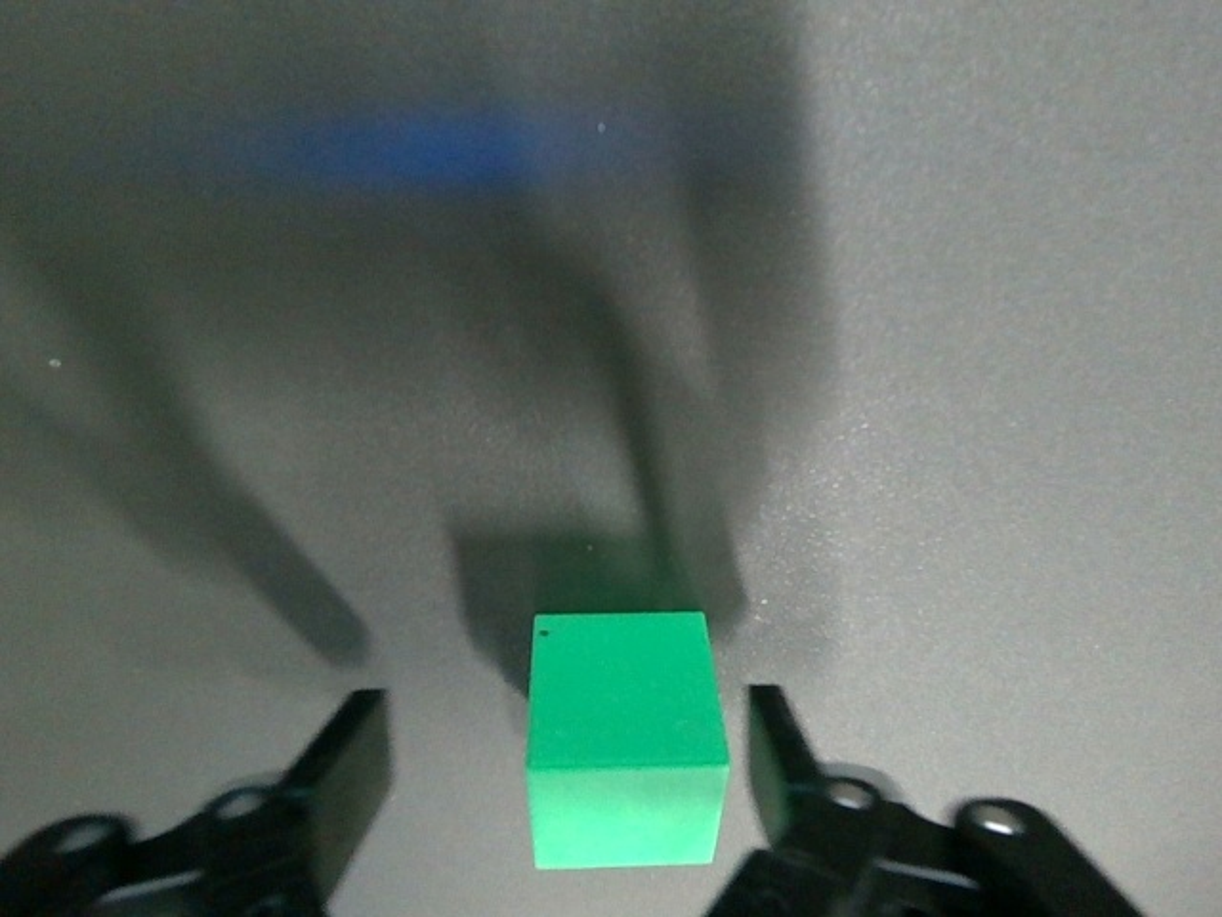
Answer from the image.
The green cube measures three centimetres across.
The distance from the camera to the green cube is thirteen centimetres.
